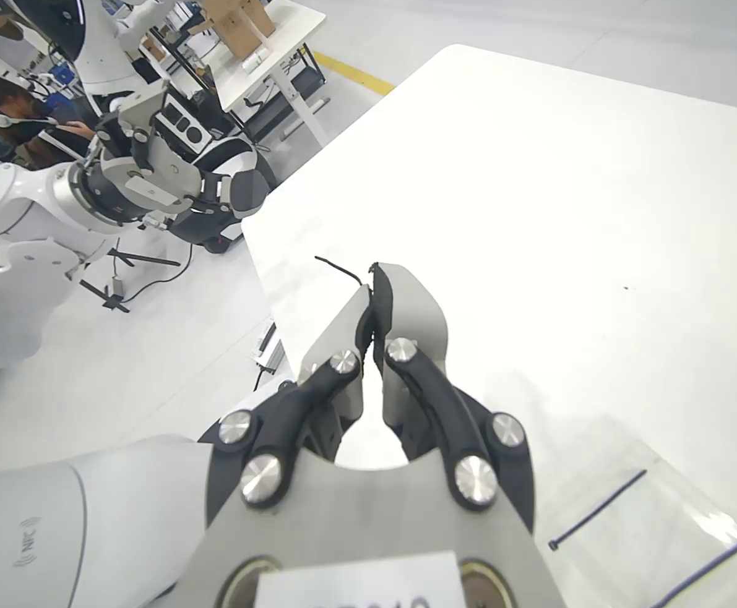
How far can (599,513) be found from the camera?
216 millimetres

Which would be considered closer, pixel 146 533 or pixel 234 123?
pixel 146 533

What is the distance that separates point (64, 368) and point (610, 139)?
3.463 metres

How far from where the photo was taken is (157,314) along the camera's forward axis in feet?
6.464

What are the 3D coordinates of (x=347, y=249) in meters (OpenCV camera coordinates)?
(-0.028, -0.088, 0.434)

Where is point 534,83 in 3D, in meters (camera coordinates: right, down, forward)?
(0.253, -0.334, 0.390)

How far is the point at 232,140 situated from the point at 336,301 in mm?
1791

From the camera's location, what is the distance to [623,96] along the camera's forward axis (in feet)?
1.048

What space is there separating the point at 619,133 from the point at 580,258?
0.173m

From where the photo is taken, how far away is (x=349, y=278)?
412mm

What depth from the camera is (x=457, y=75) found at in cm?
47.3

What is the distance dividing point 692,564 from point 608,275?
221mm

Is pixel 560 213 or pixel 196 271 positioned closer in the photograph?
pixel 560 213

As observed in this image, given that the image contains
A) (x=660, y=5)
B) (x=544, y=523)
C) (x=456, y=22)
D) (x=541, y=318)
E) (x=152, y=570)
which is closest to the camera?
(x=544, y=523)

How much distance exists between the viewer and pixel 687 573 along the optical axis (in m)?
0.187

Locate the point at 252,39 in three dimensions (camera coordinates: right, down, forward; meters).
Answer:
(-0.540, -1.252, 1.252)

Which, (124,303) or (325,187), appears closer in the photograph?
(325,187)

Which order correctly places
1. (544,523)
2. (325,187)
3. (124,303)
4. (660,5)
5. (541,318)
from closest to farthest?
(544,523), (541,318), (325,187), (660,5), (124,303)

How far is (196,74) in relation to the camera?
5.963ft

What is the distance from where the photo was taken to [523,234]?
1.042ft

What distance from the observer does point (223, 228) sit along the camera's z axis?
1.671 metres

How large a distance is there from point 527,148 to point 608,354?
277 mm

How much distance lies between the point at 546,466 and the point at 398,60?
229.1cm
